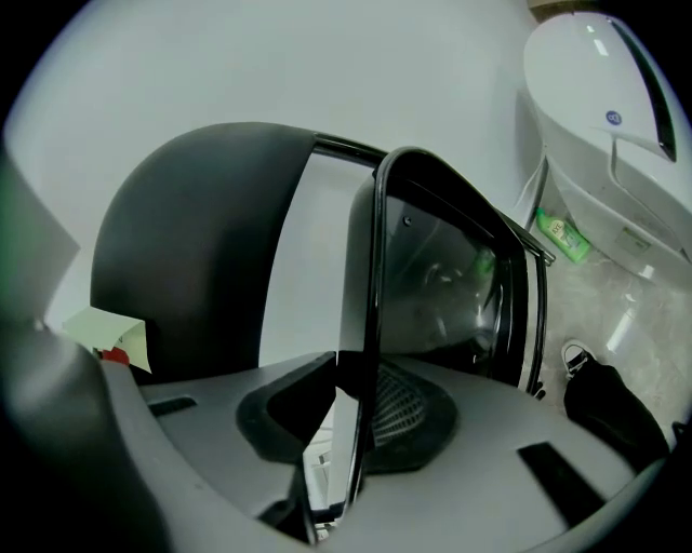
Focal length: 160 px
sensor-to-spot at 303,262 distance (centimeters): 22.9
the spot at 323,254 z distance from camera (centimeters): 23.5
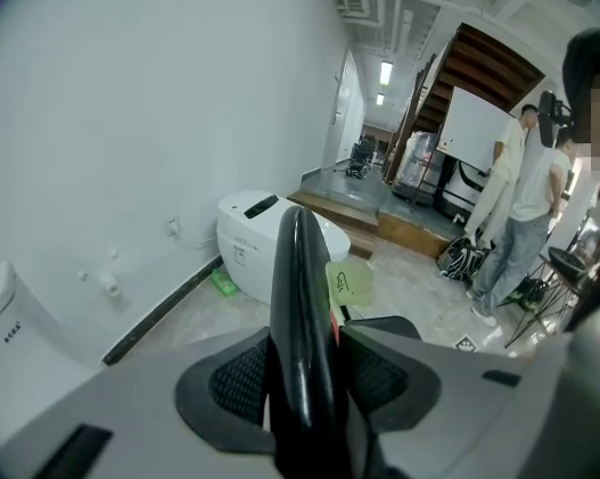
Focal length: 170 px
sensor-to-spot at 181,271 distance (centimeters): 84.0
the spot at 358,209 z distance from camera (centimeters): 192.7
